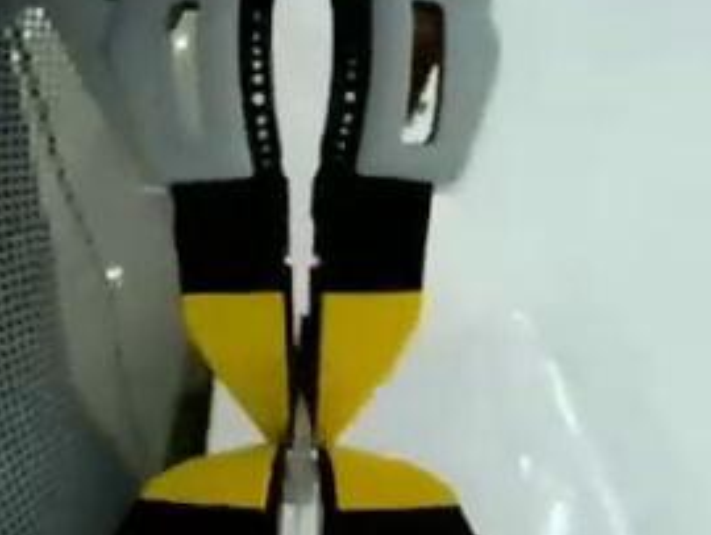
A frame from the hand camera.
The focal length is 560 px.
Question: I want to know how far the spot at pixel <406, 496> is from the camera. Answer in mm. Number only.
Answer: 94

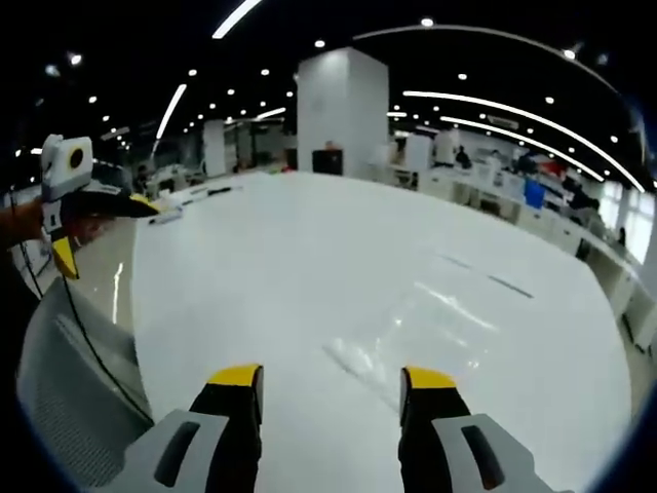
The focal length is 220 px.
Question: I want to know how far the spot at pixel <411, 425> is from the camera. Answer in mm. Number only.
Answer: 59

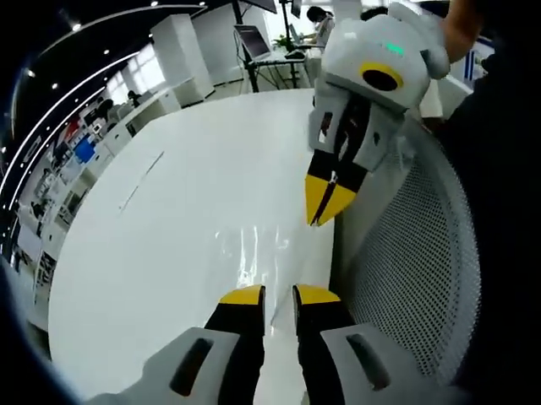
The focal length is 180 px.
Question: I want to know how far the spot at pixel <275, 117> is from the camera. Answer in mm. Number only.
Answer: 531

